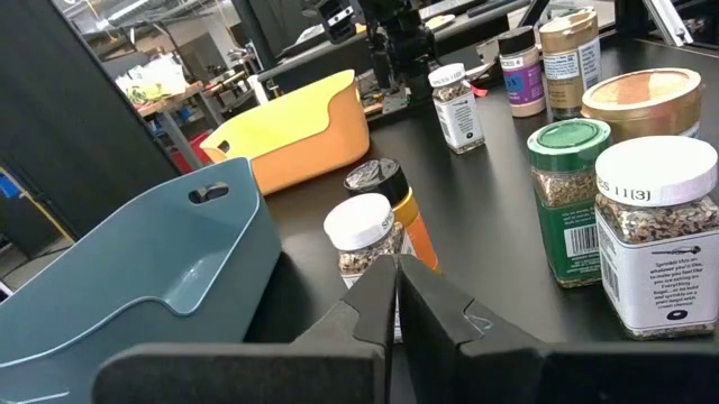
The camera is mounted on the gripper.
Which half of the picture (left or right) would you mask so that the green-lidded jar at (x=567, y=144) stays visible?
left
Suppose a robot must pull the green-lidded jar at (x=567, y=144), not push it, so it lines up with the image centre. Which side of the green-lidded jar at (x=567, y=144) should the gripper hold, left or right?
left
